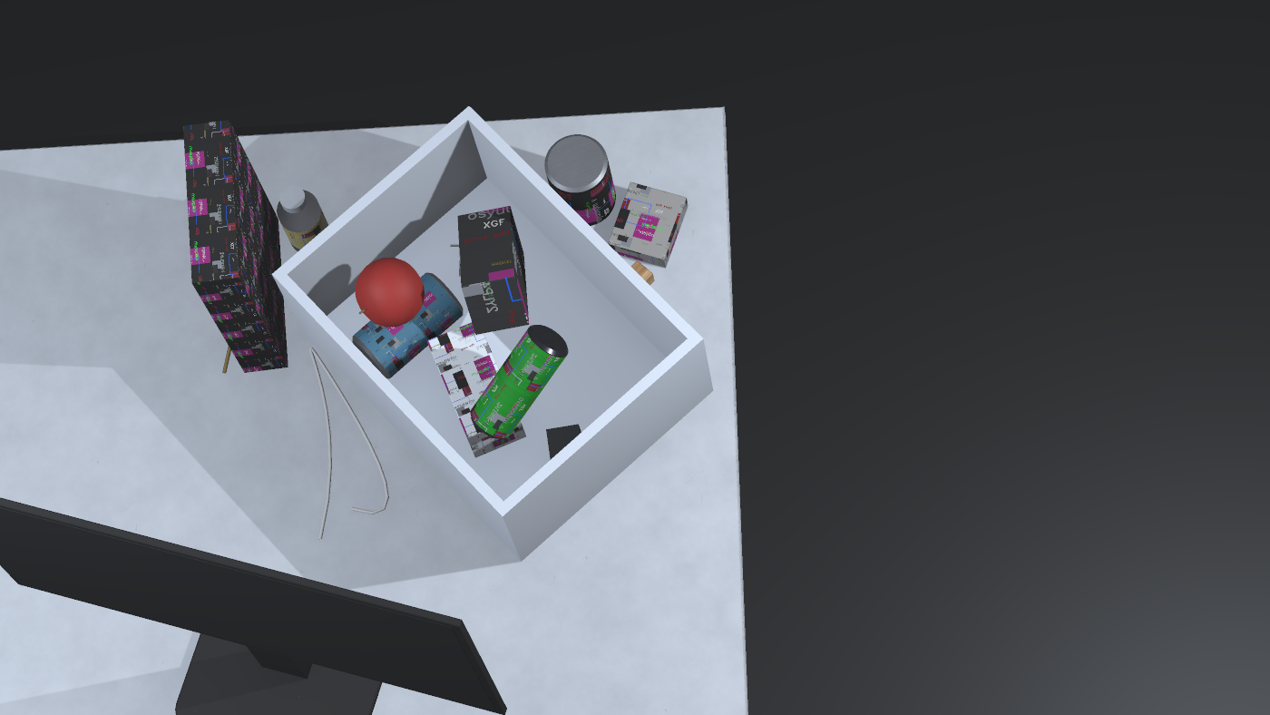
Would you say the can at (519, 381) sits under 1 meter away from the camera?

No

State how much farther from the camera the surface at (1100, 714) is than the surface at (202, 152).

0.63 meters

Estimate how far from the lens the box at (648, 224) is.

3.75 meters

I'm trying to tell which is farther from the camera, the surface at (503, 426) or the surface at (505, 116).

The surface at (505, 116)

